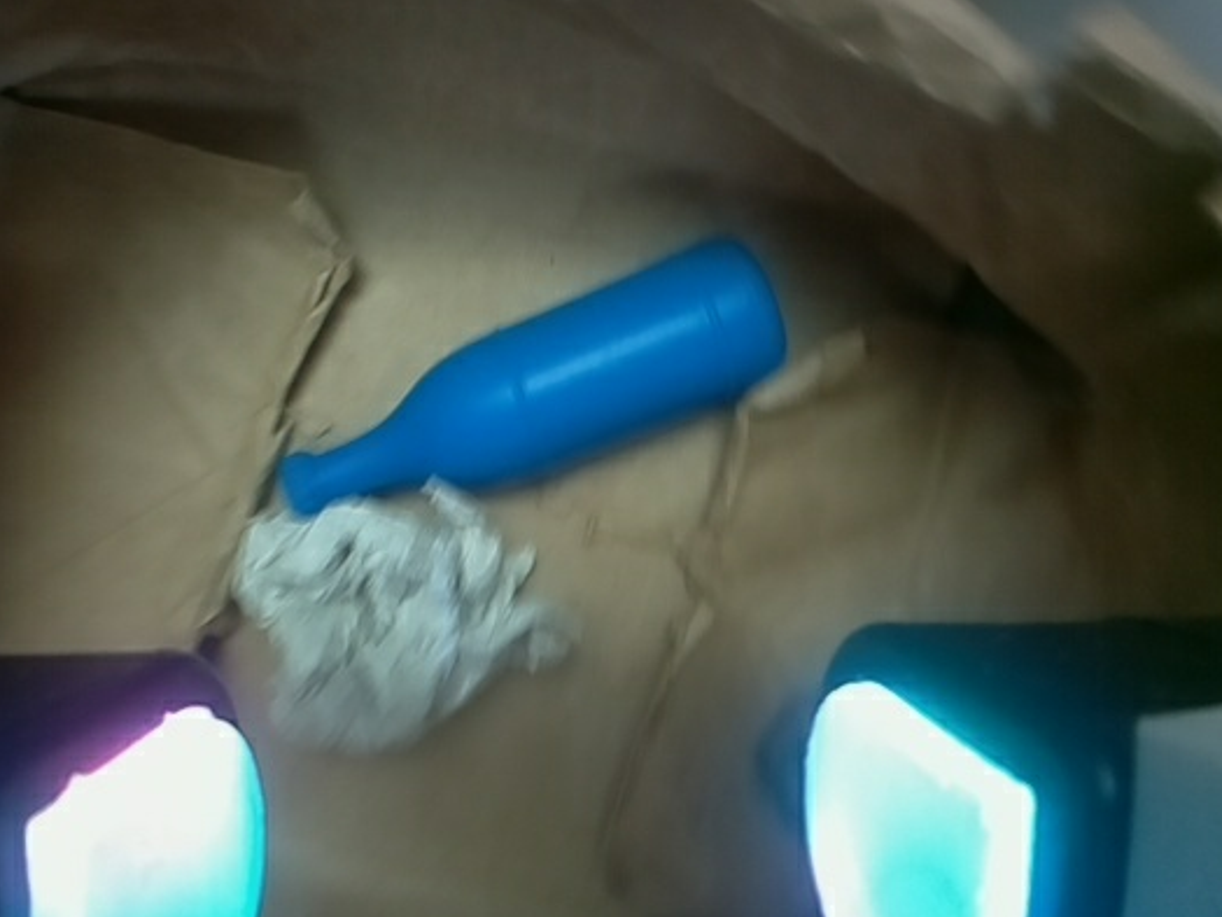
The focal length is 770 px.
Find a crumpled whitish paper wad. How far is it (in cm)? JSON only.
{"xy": [392, 612], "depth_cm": 15.3}
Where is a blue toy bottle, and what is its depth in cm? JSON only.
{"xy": [549, 388], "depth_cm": 15.8}
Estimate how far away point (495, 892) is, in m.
0.181
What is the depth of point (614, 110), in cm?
17.0
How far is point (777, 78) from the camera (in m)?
0.125
